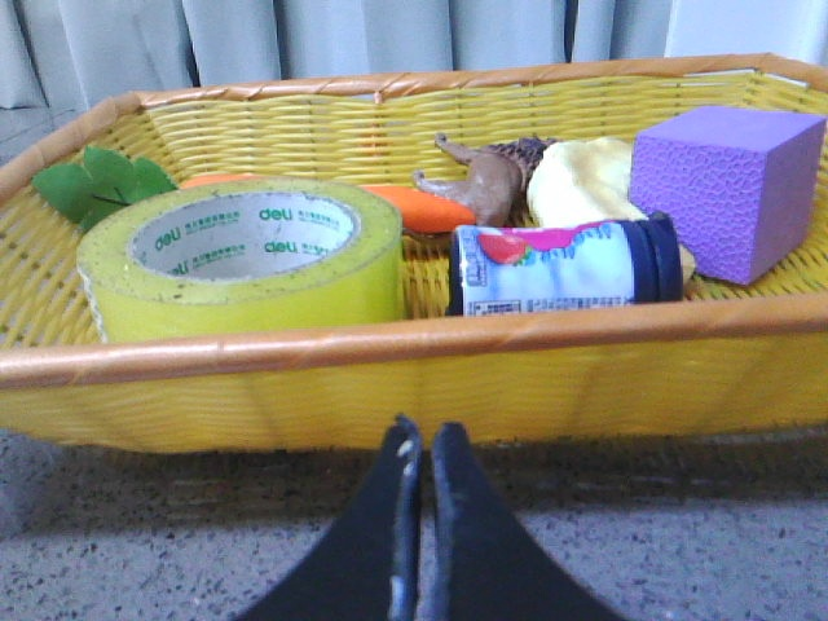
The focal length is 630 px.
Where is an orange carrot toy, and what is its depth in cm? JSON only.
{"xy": [414, 208], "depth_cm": 30.8}
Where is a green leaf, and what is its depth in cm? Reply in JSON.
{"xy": [97, 185], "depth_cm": 29.2}
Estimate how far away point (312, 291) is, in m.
0.189
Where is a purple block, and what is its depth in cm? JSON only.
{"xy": [727, 188], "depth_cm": 26.5}
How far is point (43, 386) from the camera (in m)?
0.147
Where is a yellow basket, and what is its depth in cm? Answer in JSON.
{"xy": [390, 375], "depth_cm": 15.6}
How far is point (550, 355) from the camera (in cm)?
15.2
